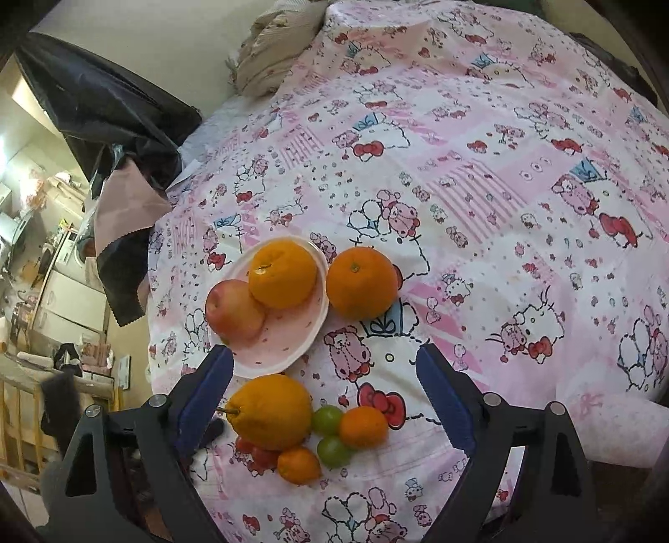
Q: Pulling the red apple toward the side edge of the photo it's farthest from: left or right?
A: right
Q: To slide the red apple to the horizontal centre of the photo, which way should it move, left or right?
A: right
